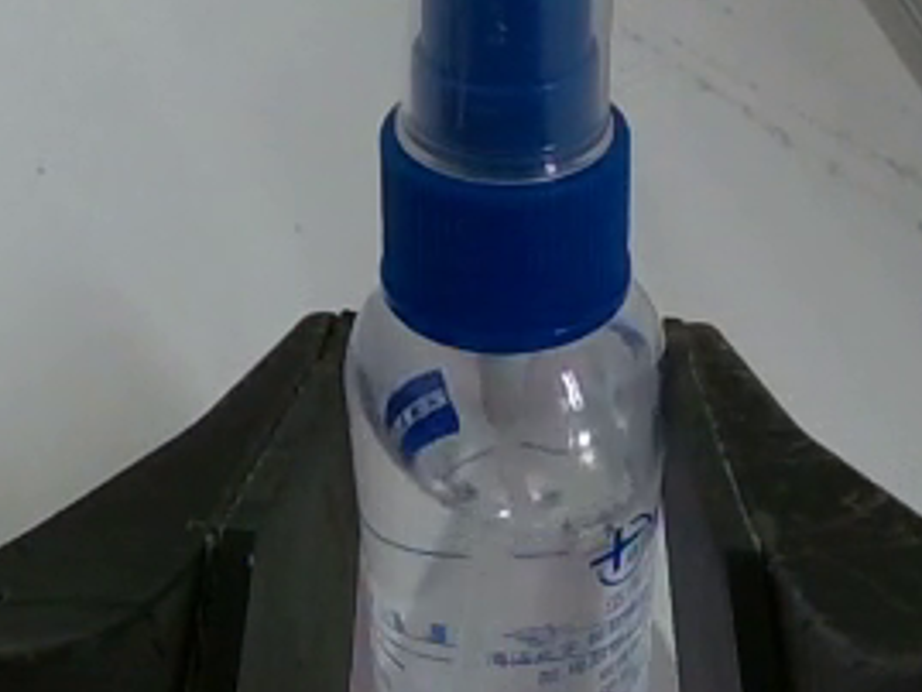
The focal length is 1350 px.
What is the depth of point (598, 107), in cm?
11.2
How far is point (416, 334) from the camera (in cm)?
11.9
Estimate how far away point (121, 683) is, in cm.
6.3
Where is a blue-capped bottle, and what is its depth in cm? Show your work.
Position in the image: (505, 354)
Opposite edges: (347, 376), (656, 376)
Span in pixels = 656 − 347 = 309 px
Real span ≈ 2.9 cm
Distance = focal length × real span ÷ span in pixels = 1350 × 2.9 ÷ 309 = 12.7 cm
